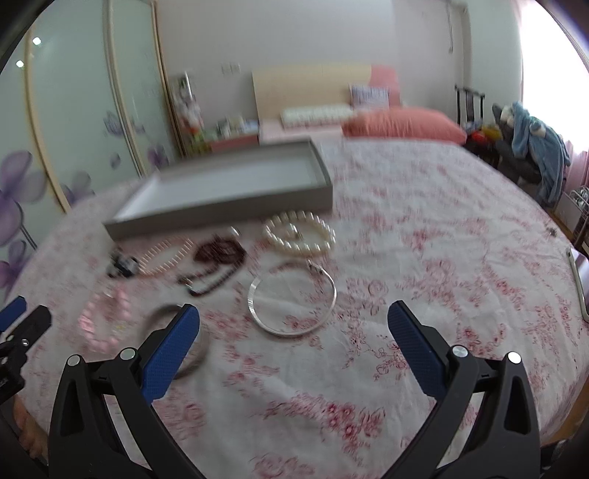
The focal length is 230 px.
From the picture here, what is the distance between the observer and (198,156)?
0.406m

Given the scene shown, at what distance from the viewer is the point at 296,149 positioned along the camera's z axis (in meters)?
0.406

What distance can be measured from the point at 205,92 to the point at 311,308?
2.409 metres

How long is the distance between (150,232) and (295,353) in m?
0.245

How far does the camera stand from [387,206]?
261 millimetres

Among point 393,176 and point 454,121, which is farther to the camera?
point 454,121

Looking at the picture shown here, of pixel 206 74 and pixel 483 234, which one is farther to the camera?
pixel 206 74

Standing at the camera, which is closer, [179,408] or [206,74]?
[179,408]

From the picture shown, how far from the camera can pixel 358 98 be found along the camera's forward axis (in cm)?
182.8

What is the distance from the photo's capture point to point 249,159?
408mm

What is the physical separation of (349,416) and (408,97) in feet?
9.322

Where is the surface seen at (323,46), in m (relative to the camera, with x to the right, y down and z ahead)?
(0.285, -1.897, 1.621)

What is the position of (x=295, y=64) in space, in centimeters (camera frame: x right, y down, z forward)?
(1.3, -167.3, 171.0)

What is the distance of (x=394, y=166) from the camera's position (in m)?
0.355

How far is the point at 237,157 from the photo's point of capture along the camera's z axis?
408 millimetres

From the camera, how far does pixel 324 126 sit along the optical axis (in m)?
1.700

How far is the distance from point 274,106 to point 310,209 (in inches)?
82.88

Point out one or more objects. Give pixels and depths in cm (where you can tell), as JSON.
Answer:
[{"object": "white pearl bracelet", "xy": [300, 234]}, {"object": "silver cuff", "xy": [191, 354]}, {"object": "silver bangle", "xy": [293, 302]}, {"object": "shallow grey tray", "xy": [324, 192], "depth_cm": 24.4}, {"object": "pink bead bracelet", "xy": [105, 321]}, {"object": "dark red bead string", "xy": [217, 254]}]
